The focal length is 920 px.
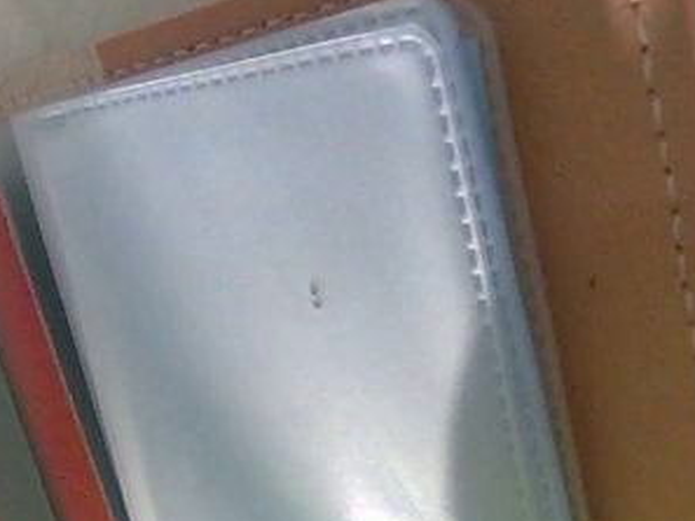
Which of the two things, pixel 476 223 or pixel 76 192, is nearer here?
pixel 476 223

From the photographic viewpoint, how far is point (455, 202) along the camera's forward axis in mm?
78

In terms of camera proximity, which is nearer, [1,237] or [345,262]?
[345,262]

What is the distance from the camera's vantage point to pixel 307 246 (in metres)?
0.086

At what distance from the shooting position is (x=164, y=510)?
106 millimetres

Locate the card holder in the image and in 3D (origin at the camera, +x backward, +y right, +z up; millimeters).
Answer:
[679,237], at (-74, 26, 2)

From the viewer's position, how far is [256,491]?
3.86 inches

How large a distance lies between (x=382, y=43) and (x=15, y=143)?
0.050 metres

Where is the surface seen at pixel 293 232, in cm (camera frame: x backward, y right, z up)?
(-8.7, -0.5, 0.3)

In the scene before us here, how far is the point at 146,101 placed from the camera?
91mm

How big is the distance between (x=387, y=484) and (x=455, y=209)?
0.095 feet

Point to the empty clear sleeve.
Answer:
(307, 377)

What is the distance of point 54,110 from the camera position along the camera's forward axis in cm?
9.8

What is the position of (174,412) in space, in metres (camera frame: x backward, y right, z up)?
(-0.101, -0.019, -0.017)

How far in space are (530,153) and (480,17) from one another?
0.47 inches

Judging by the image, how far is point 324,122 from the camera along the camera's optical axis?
0.270 ft

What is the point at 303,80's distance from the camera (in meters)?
0.082

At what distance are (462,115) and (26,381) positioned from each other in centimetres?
6.6

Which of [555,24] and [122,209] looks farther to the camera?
[122,209]
